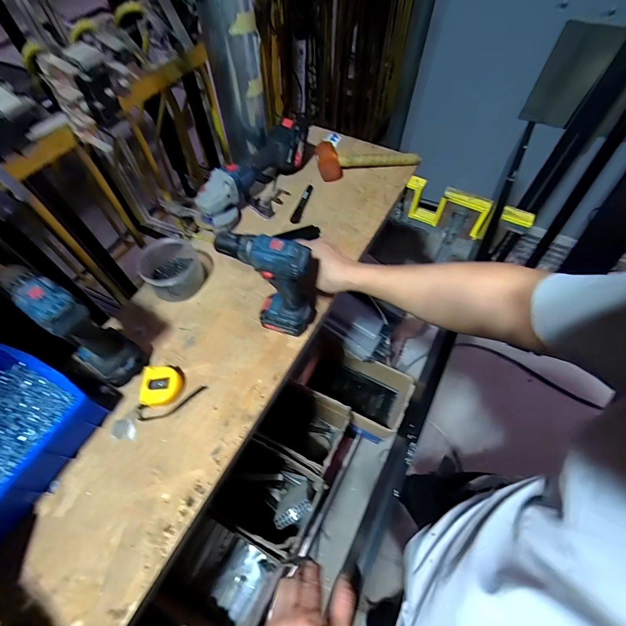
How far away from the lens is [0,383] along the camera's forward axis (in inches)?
21.09

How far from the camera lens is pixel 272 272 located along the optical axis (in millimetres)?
511

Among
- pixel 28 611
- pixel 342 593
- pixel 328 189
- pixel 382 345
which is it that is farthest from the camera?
pixel 382 345

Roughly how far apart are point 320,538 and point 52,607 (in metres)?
0.96

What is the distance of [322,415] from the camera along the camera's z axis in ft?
4.10

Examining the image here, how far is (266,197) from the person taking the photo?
0.83 m

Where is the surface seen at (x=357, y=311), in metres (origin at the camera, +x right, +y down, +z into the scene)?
(0.152, -0.004, 1.111)

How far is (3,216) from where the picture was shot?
21.81 inches

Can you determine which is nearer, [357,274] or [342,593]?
[342,593]

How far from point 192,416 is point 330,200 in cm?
60.8

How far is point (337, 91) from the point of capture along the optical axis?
2045 mm

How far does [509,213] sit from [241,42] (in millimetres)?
739

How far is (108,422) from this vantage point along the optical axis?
0.56m

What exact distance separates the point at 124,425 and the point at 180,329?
0.635 feet

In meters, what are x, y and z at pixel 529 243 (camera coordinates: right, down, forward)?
(1.091, -0.350, 1.645)

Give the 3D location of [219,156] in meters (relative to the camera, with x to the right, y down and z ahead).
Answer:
(-0.321, -0.537, 1.119)

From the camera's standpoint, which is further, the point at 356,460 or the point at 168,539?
the point at 356,460

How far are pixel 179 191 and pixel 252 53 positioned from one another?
4.875ft

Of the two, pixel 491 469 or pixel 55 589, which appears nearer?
pixel 55 589

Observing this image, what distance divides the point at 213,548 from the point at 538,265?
1871 millimetres

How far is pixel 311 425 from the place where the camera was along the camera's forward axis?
4.025 ft

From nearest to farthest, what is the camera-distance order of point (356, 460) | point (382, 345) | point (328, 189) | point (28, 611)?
1. point (28, 611)
2. point (328, 189)
3. point (382, 345)
4. point (356, 460)

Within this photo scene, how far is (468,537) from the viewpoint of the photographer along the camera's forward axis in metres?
0.34
